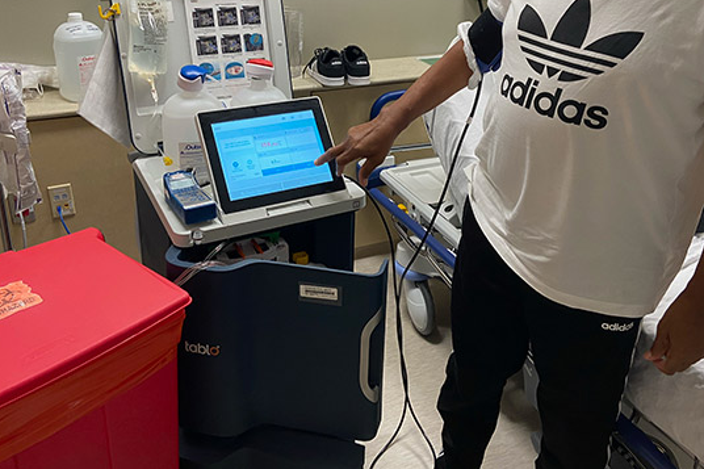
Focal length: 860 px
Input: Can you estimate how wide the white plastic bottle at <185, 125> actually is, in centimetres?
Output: 13.9 centimetres
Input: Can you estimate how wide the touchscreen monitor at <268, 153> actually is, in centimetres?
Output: 27.9 centimetres
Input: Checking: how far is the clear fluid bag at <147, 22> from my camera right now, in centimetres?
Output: 206.2 centimetres
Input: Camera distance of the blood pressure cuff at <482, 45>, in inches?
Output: 72.0 inches
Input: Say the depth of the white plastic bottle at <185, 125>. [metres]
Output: 2.014 metres
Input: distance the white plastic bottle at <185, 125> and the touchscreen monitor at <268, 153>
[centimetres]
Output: 21.9 centimetres
